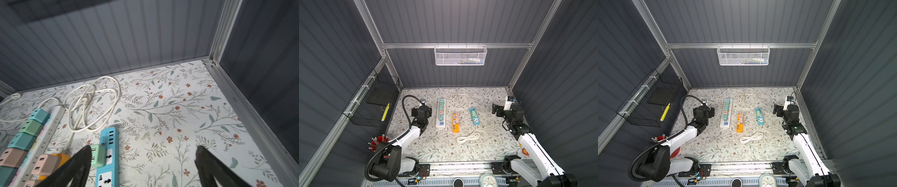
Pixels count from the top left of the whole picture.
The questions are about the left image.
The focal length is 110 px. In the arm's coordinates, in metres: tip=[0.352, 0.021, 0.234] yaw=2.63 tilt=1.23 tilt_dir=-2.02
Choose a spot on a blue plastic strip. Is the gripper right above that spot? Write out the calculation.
Blue plastic strip: at (105, 136)
Where the gripper would land: (161, 182)
Offset right in the image ~ -0.160 m
Offset up in the image ~ 0.103 m
Image right, in the arm's axes = (cos(yaw), sin(yaw)) = (cos(2.63), sin(2.63)) = (-0.872, 0.490)
Image up, in the arm's axes = (-sin(yaw), cos(yaw)) = (-0.490, -0.872)
Move = offset right * image right + offset up * image up = -0.160 * (-0.872, 0.490) + 0.103 * (-0.490, -0.872) = (0.089, -0.168) m
Goal = tip + move = (0.352, 0.021) + (0.089, -0.168) = (0.441, -0.147) m
Length of the move = sqrt(0.089**2 + (-0.168)**2) = 0.190 m
Lined up (within 0.02 m)? 0.190 >= 0.02, so no
